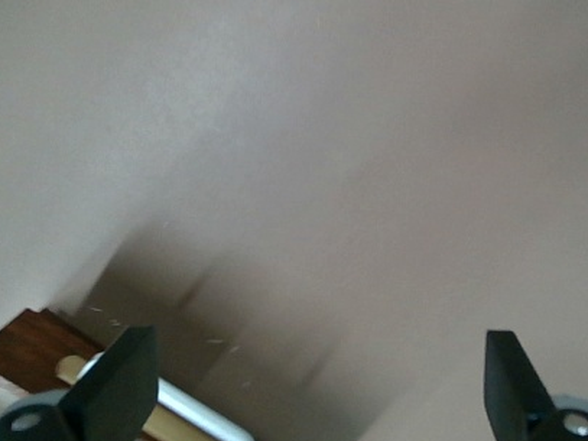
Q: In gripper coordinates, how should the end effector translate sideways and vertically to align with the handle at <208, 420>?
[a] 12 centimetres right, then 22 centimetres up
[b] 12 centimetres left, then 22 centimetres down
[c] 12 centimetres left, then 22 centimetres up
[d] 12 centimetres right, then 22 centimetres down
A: b
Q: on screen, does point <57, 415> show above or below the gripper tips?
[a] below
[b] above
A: a
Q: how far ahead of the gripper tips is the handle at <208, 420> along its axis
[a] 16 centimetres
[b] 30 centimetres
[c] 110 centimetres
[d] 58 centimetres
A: b
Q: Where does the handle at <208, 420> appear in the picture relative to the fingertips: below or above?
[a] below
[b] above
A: a
